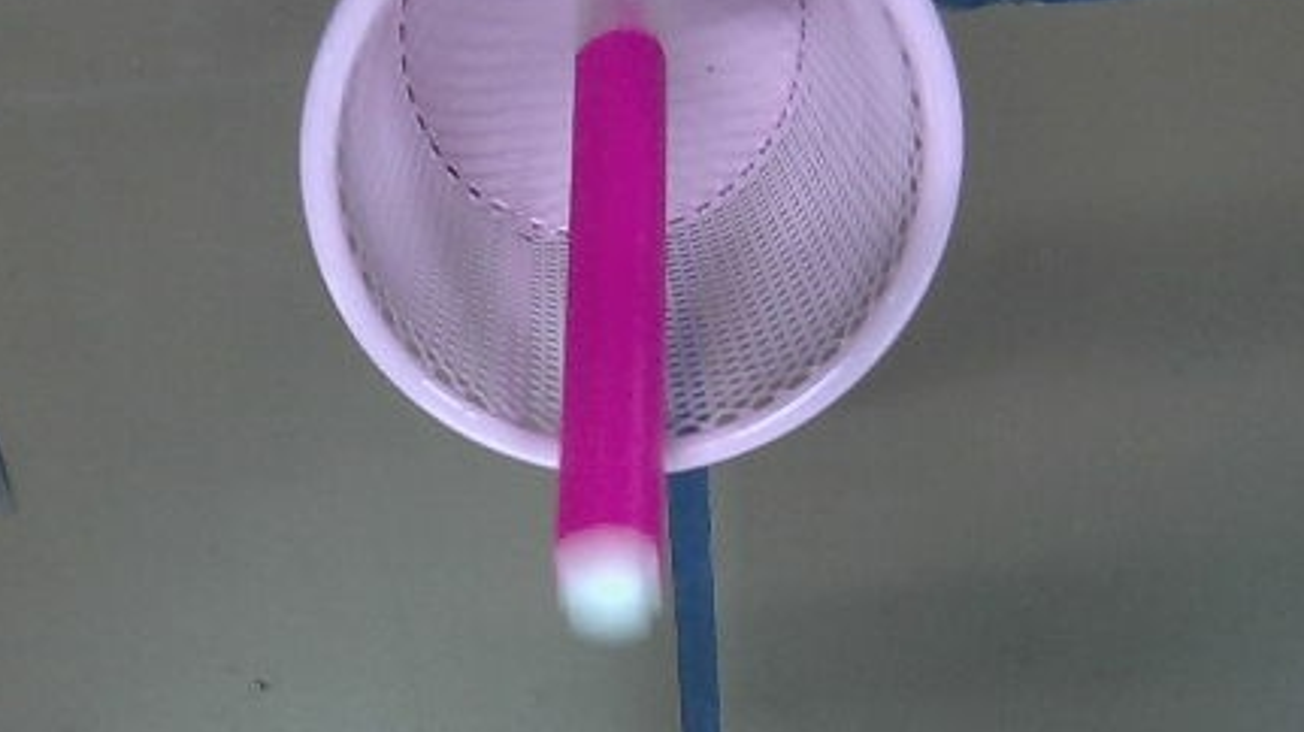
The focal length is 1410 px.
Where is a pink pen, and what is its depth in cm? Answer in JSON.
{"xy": [609, 521], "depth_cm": 18.1}
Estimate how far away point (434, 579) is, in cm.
33.9
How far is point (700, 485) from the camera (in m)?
0.328
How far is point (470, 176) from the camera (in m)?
0.286
